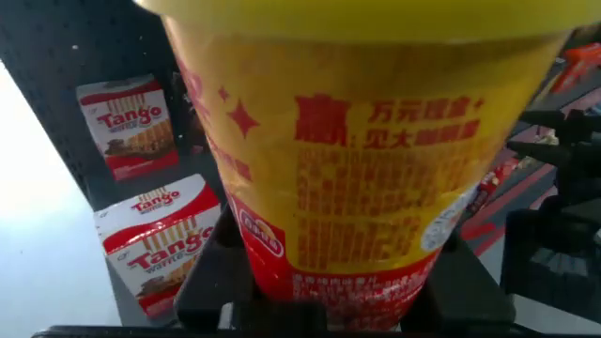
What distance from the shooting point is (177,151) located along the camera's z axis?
489mm

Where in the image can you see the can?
(366,169)

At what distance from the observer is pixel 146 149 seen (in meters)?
0.453

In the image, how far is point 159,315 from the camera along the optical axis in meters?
0.331
